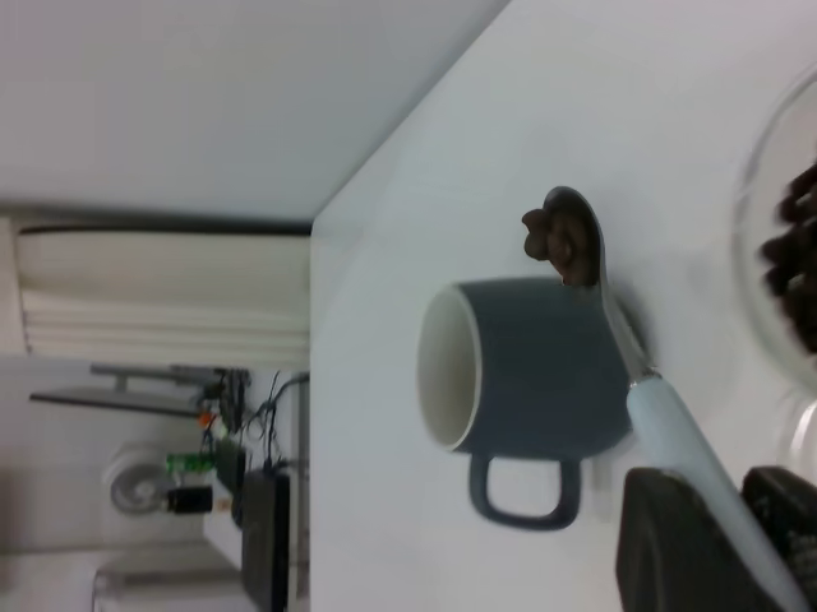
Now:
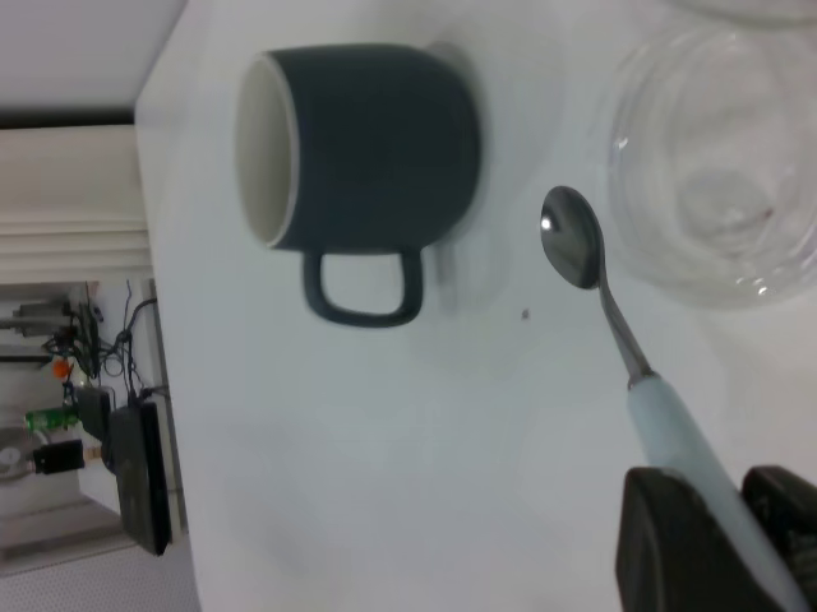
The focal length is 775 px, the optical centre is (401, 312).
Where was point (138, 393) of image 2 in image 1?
[274, 461]
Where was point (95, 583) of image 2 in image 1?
out of view
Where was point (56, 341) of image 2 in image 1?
[205, 394]
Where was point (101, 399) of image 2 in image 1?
[238, 458]
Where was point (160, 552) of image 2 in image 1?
out of view
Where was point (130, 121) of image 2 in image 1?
[307, 233]
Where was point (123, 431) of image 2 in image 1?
[255, 494]
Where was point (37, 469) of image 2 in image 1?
[169, 508]
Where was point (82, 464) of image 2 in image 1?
[209, 509]
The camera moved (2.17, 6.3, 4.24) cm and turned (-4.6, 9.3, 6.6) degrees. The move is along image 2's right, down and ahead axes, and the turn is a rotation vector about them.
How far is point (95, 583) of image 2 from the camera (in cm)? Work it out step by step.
Match in image 1: out of view, so can't triangulate
Depth ≈ 258.8 cm
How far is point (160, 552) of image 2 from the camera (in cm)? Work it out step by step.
Match in image 1: out of view, so can't triangulate
Depth ≈ 131.4 cm
